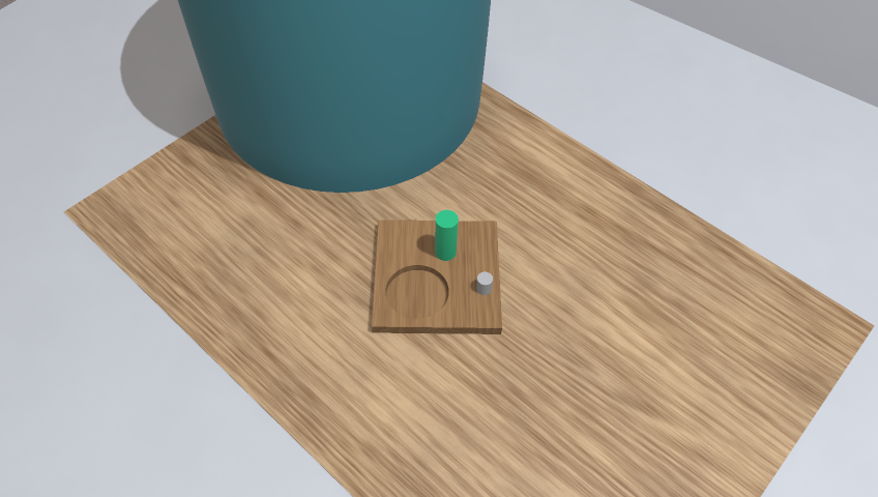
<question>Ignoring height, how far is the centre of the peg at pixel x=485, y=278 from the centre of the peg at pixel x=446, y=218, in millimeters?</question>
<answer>Around 44 mm.</answer>
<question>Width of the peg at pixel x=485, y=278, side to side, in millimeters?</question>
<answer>Around 12 mm.</answer>
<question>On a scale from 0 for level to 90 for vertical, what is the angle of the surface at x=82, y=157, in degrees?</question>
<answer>Around 0 deg.</answer>
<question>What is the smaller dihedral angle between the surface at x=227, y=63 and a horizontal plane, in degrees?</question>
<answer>Around 89 deg.</answer>
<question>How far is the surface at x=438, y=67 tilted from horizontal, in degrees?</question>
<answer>Around 89 deg.</answer>
